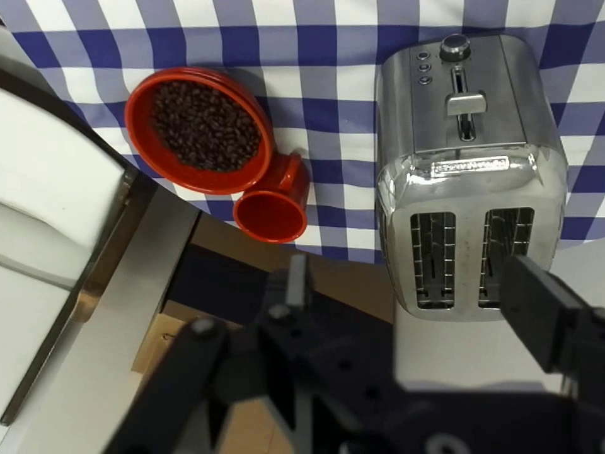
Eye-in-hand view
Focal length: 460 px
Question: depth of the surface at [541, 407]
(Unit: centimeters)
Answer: 9.0 cm.

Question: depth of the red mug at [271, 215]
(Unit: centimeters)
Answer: 59.2 cm.

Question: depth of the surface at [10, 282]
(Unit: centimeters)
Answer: 113.7 cm.

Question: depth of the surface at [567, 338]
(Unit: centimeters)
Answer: 12.3 cm.

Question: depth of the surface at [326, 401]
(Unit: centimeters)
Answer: 9.3 cm.

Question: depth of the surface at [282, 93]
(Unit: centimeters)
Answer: 52.7 cm.

